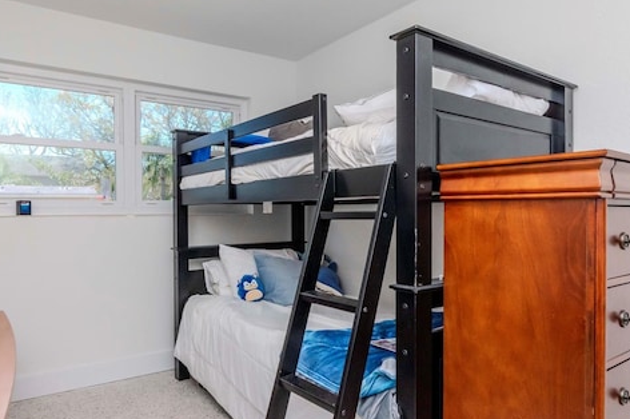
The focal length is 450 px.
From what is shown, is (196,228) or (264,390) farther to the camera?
(196,228)

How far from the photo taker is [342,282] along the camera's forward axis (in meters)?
3.28

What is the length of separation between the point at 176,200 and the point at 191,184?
0.23 meters

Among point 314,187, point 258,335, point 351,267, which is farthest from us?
point 351,267

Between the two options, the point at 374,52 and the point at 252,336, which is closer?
the point at 252,336

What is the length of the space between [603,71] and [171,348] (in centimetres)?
303

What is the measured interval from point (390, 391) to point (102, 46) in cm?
276

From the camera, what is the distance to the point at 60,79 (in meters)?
2.82

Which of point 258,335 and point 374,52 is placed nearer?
point 258,335

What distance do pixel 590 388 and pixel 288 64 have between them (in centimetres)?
327

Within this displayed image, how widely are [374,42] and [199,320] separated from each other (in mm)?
2161

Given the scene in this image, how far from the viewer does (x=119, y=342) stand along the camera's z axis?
9.80ft

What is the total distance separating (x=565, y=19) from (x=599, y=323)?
5.25 feet

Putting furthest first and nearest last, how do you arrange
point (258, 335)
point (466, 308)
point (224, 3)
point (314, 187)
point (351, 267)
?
point (351, 267)
point (224, 3)
point (258, 335)
point (314, 187)
point (466, 308)

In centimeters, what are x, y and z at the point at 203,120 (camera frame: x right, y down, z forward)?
(-88, -70, 345)

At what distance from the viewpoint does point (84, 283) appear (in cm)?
285

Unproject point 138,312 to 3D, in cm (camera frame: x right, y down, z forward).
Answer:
(-125, 73, 307)

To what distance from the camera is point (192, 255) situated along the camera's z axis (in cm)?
306

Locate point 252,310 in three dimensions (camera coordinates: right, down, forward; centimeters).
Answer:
(-36, 57, 252)

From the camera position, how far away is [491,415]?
1250 millimetres

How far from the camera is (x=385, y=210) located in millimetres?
1391

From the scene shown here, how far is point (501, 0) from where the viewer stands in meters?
2.34

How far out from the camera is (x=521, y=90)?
5.90 ft
